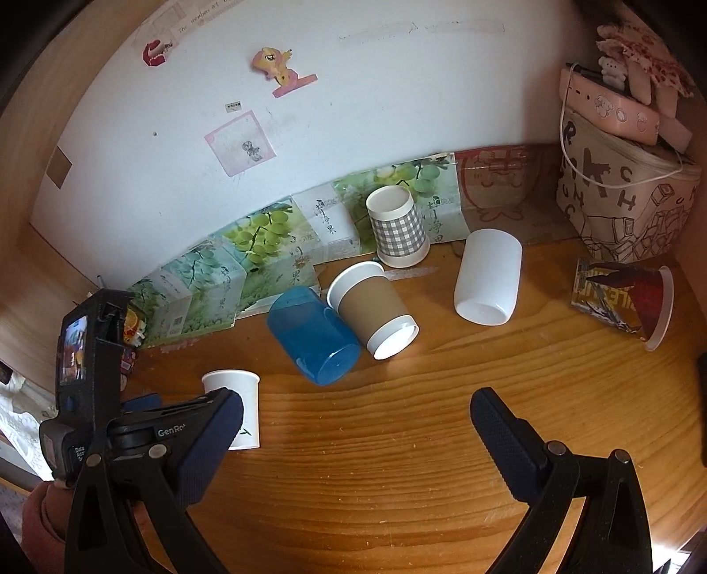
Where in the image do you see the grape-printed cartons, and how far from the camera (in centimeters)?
(264, 261), 43.6 centimeters

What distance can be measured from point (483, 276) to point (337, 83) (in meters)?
0.247

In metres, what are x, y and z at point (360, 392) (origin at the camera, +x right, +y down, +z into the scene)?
(0.003, 0.084, 0.277)

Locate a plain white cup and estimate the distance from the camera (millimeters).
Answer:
(486, 277), 236 millimeters

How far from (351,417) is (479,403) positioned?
19.0cm

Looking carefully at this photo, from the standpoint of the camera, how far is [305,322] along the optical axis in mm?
277

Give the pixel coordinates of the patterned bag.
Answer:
[627,207]

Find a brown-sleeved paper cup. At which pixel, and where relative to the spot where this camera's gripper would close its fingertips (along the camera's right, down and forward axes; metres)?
[374,316], offset (0.014, -0.032, 0.124)

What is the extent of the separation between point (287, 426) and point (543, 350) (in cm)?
28.8

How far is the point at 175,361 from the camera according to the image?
0.412 metres

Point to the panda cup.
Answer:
(241, 389)

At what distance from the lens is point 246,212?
1.140 feet

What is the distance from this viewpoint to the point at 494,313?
0.766 ft

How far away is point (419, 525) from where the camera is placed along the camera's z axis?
18.7 cm

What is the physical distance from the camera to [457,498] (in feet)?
0.624

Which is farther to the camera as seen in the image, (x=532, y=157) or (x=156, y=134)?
(x=532, y=157)

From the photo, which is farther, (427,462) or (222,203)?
(222,203)

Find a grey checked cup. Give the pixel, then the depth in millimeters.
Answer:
(397, 227), 290 millimeters

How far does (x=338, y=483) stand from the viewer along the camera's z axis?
0.764ft

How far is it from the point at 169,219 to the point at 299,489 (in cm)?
41.6

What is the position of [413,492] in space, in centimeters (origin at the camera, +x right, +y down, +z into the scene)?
(5.1, 16.6, 20.7)

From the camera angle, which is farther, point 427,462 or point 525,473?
point 427,462

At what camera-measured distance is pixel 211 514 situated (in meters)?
0.245
